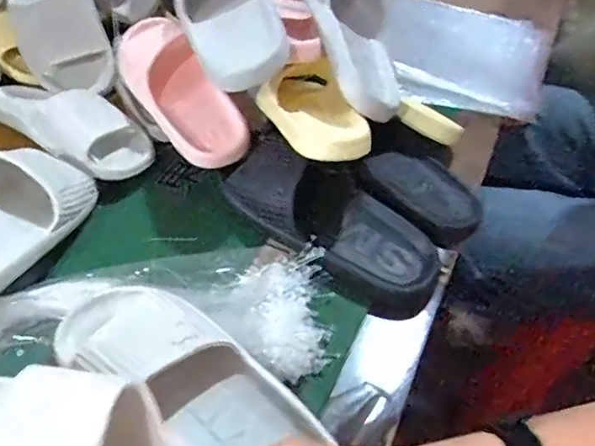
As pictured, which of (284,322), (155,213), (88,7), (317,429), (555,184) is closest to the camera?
(317,429)

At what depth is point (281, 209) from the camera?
1.834 ft

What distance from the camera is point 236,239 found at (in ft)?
1.904

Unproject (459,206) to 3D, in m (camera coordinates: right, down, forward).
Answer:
(0.178, -0.019, 0.622)

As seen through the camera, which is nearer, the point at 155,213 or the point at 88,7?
the point at 155,213

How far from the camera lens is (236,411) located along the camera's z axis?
427 mm

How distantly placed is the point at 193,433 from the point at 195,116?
353 mm

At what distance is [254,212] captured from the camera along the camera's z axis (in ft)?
1.884

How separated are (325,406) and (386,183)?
0.848 feet

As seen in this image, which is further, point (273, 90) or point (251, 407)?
point (273, 90)

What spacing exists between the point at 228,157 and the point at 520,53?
560 mm

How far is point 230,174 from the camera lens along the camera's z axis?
60.1 centimetres

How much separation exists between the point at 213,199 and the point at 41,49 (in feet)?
1.061

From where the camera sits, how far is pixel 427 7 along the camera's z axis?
93.9 centimetres

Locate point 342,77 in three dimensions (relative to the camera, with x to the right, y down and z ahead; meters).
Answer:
(0.046, -0.148, 0.559)

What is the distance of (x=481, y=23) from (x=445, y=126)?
0.345 metres

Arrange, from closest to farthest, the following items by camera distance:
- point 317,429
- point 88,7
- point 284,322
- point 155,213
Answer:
point 317,429 → point 284,322 → point 155,213 → point 88,7

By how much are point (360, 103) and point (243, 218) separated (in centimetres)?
17.0

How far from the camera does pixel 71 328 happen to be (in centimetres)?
47.2

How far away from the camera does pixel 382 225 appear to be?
56.7 cm

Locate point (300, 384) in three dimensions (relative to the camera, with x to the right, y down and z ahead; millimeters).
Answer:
(2, 135, 469)

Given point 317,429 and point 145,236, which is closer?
point 317,429

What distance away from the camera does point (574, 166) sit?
0.860m
